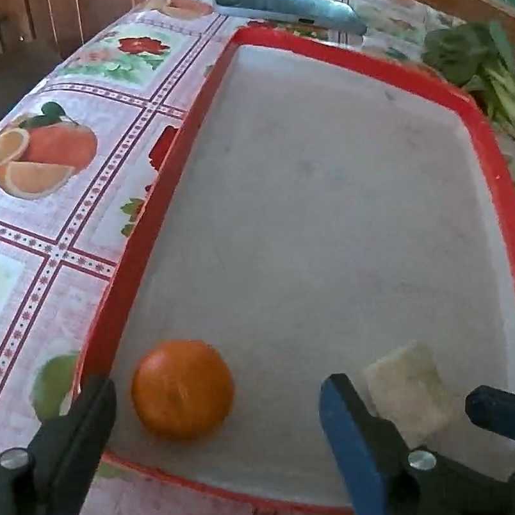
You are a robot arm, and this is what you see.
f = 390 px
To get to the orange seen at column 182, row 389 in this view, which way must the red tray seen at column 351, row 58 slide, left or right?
Left.

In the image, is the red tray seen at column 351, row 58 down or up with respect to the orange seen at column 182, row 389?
Up.

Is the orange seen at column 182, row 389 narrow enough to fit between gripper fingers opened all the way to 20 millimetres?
No.

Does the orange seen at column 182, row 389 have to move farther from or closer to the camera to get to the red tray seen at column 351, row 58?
Farther.

